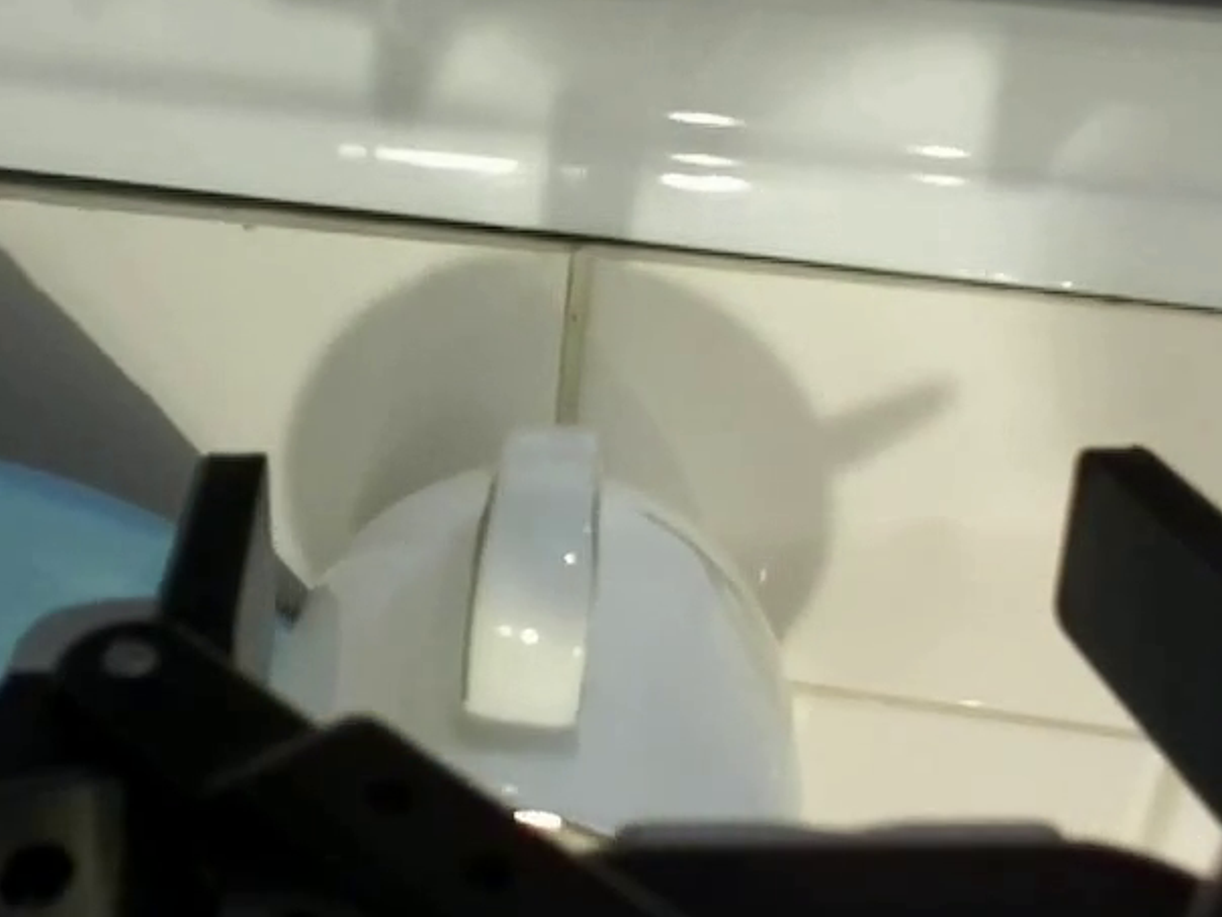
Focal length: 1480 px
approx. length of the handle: 34 mm
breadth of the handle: 13 mm
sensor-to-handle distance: 163 mm
